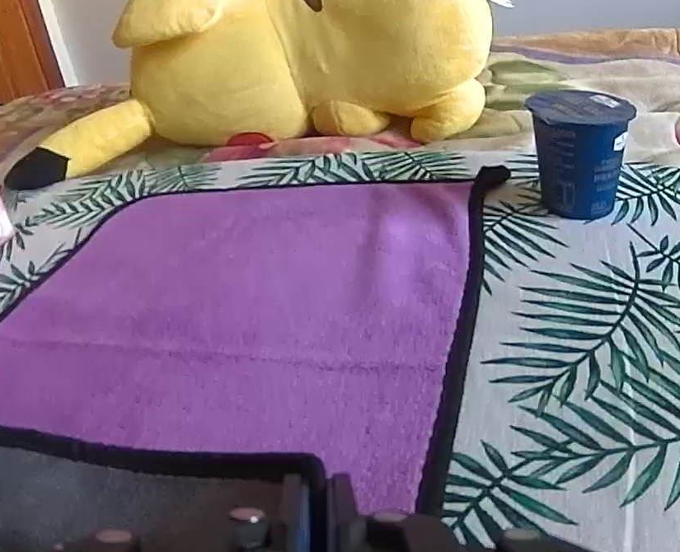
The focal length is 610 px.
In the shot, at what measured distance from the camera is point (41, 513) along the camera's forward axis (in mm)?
172

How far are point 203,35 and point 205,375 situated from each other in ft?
1.312

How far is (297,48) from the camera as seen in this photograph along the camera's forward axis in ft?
1.828

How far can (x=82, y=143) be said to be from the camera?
1.884 feet

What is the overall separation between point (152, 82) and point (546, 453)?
524 millimetres

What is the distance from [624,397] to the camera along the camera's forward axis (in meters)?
0.229

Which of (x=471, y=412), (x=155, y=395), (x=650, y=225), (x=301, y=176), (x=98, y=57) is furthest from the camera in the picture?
(x=98, y=57)

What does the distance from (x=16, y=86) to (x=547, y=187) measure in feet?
5.777

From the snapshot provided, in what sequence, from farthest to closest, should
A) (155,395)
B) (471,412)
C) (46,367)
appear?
(46,367)
(155,395)
(471,412)

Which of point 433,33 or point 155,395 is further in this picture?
point 433,33

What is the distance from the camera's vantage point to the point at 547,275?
30.8 centimetres

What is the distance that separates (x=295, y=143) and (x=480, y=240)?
0.281 meters

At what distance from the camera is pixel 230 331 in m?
0.302

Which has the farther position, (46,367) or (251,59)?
(251,59)

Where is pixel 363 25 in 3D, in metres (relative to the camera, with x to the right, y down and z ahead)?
(0.023, -0.230, 0.528)

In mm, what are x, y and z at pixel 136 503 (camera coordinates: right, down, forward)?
(-60, 67, 165)

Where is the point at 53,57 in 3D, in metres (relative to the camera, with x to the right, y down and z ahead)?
(-0.915, -0.736, 1.744)

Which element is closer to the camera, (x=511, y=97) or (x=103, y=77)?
(x=511, y=97)

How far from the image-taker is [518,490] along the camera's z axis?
201mm

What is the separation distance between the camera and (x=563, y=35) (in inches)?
28.32

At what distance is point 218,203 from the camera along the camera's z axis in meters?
0.437

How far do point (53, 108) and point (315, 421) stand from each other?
841 mm

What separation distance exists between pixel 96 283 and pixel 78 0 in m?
1.728
